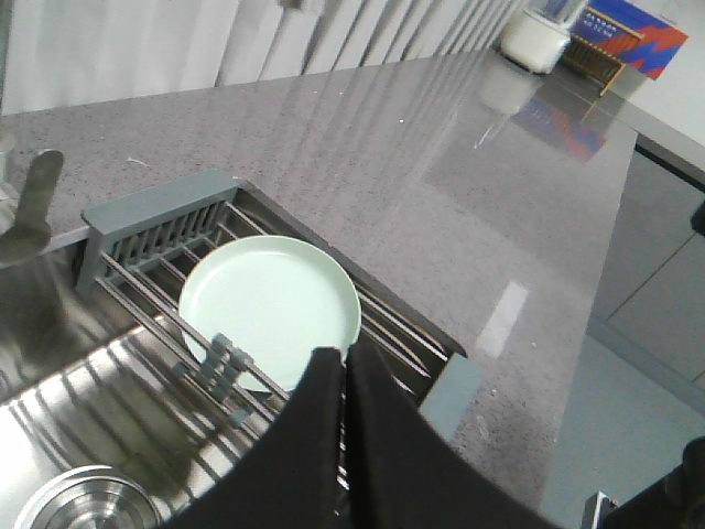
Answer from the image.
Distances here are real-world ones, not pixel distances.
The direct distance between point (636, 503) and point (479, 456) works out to 159mm.
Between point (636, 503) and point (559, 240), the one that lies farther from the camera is point (559, 240).
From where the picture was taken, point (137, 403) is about 559mm away.
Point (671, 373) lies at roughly 2170mm from the camera.
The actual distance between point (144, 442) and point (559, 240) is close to 692mm.
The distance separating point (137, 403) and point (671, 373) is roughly 2249mm.
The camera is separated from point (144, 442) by 534mm.
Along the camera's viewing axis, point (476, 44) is 1740mm out.
